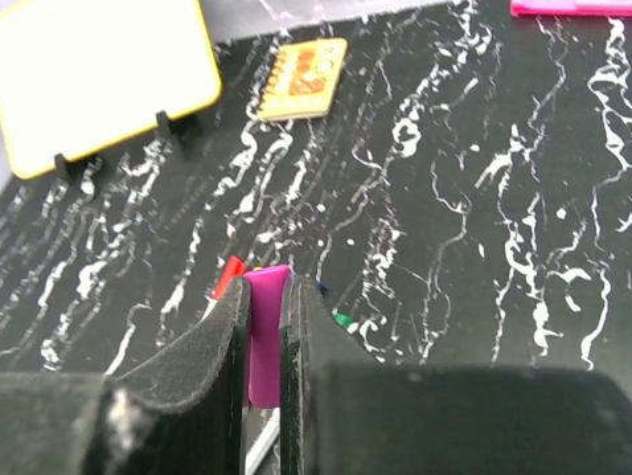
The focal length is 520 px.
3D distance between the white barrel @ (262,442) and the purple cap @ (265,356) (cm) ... 24.0
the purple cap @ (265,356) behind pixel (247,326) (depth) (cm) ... 2.4
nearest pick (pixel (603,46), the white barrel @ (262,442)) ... white barrel @ (262,442)
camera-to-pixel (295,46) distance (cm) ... 57.3
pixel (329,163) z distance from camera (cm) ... 47.6
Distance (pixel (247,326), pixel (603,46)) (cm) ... 43.1
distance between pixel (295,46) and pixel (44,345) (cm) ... 40.7
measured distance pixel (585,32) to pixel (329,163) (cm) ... 24.2
